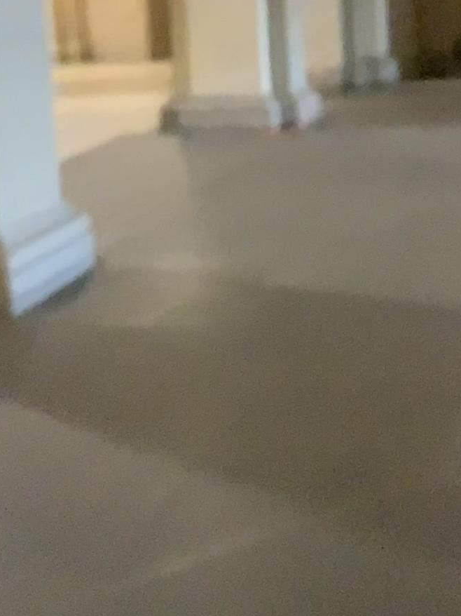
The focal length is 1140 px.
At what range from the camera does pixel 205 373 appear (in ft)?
11.0

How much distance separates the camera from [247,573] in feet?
7.50

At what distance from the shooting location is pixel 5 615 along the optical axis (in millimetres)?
2214

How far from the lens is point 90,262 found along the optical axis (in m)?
4.54

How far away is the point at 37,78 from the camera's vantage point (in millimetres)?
4185

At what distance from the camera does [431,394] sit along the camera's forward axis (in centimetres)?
308

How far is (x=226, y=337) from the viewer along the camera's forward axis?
3.65 metres

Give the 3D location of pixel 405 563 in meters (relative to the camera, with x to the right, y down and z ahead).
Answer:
(0.34, 0.49, 2.27)

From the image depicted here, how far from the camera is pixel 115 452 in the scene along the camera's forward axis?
2.88m

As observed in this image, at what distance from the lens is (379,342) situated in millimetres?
3505
